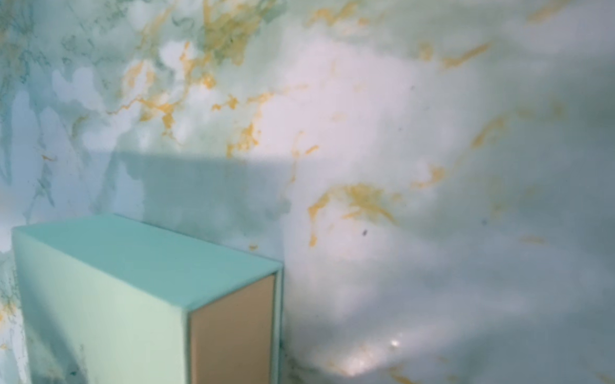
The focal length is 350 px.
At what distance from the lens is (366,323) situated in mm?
86

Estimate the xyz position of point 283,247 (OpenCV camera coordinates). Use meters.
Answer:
(-0.007, 0.015, 0.098)

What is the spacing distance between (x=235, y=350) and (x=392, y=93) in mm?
66

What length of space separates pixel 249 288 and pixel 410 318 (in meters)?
0.04

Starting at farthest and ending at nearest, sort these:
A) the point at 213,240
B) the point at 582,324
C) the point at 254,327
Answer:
the point at 213,240 → the point at 254,327 → the point at 582,324

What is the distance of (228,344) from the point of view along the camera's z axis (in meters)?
0.08

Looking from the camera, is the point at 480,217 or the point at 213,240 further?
the point at 213,240

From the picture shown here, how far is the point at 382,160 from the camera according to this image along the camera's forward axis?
0.272 feet

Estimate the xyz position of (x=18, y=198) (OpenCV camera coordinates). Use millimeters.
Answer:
(-173, 3, 194)

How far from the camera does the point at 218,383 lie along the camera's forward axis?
0.08 m

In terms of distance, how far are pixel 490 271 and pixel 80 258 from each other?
0.332 feet

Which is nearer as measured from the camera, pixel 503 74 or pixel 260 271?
pixel 503 74

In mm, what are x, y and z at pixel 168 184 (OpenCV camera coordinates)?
(-49, -2, 121)

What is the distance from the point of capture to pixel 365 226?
0.280 feet

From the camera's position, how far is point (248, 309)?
8.6 cm

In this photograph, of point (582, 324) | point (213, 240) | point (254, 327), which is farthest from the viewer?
point (213, 240)

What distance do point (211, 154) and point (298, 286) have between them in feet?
0.15

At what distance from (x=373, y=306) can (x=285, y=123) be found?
49 millimetres

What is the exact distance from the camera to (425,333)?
80mm

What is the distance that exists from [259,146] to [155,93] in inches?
1.94

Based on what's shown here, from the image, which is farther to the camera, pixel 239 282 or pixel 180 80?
pixel 180 80

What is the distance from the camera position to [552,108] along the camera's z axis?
0.223 ft

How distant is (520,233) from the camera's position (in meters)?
0.07
